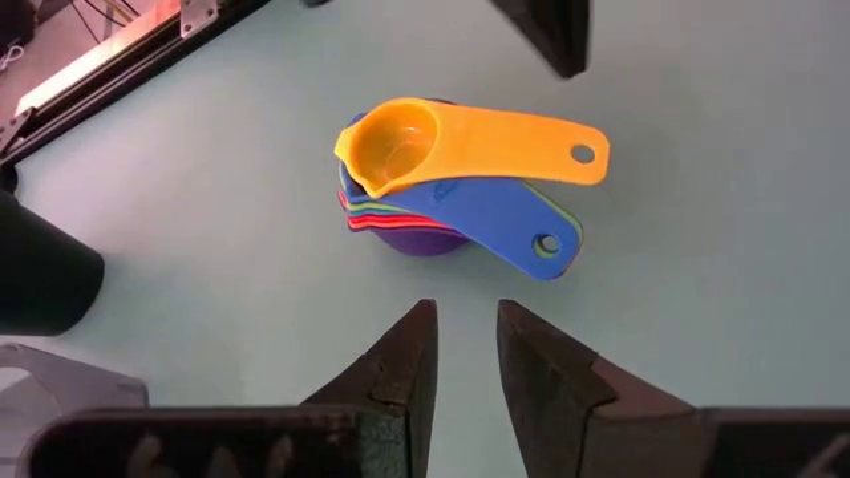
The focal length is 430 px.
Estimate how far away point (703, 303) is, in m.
0.200
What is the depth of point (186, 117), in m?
0.423
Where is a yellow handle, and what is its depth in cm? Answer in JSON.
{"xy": [420, 140], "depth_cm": 21.5}
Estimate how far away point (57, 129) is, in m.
0.495
